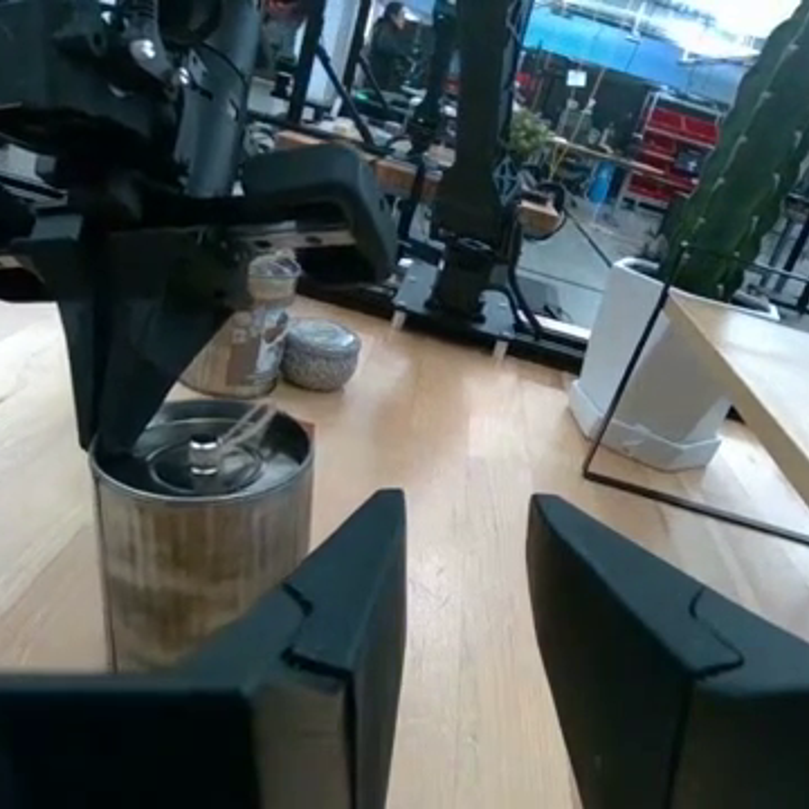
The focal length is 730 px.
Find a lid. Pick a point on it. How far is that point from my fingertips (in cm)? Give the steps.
Where the fingertips would meet: pixel (478, 527), depth ≈ 10.9 cm
Lid: pixel (187, 464), depth ≈ 24.6 cm
Forward = object depth - fingertip depth = 24.6 - 10.9 = 13.7 cm
Right of the fingertips ≈ -8.4 cm
Down from the fingertips ≈ 0.2 cm
Distance = √(forward² + right² + down²) = √(13.7² + (-8.4)² + 0.2²) = 16.1 cm
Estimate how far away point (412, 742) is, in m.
0.28
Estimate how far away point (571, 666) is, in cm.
8.6
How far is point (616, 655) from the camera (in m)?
0.07
